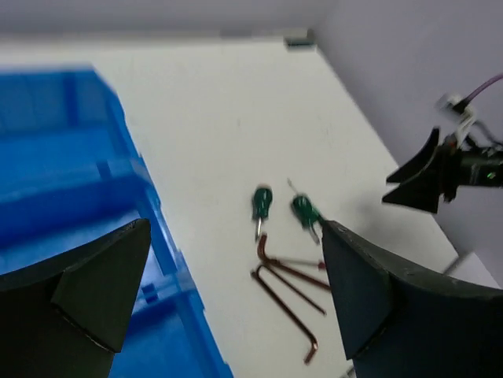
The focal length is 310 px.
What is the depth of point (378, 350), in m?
0.085
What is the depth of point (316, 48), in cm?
88.1
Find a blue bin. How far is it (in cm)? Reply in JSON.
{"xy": [75, 179], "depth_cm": 33.9}
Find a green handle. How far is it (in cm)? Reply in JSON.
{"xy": [306, 213], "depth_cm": 56.6}
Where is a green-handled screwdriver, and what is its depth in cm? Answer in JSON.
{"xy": [262, 197], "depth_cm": 54.1}
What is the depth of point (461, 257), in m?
0.761
